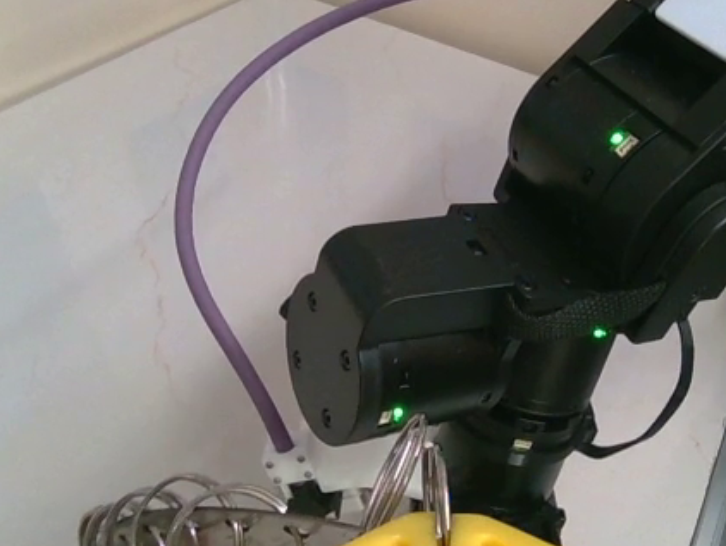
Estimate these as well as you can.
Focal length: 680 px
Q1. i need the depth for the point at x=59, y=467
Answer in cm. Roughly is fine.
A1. 42 cm

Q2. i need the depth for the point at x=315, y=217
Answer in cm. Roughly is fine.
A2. 60 cm

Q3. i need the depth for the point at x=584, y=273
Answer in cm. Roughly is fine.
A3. 21 cm

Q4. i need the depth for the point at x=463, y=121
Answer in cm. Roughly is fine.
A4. 71 cm

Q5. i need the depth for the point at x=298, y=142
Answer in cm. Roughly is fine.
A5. 68 cm

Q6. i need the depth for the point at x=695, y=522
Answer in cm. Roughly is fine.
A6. 39 cm

